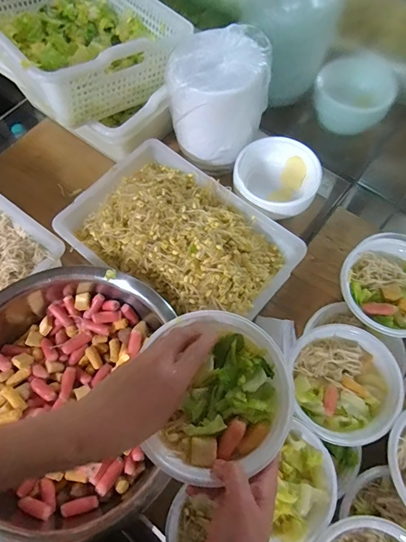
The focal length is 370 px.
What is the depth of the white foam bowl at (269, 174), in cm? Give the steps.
Edges: (232, 178), (321, 178)
True span ≈ 17.7 cm
Apparent span = 321 − 232 = 89 px
Distance = focal length × true span ÷ apparent span = 370 × 17.7 ÷ 89 = 73.6 cm
